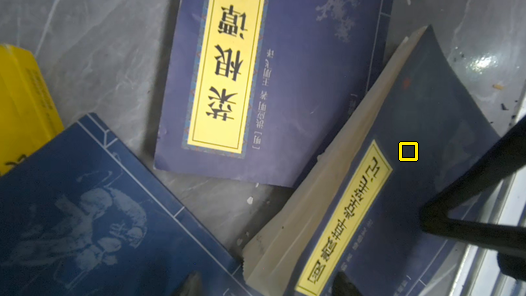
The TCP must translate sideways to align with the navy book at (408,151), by 9.5 cm to the right.
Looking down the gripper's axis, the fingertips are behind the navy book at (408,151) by 7.0 cm.
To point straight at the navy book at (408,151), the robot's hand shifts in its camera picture up.
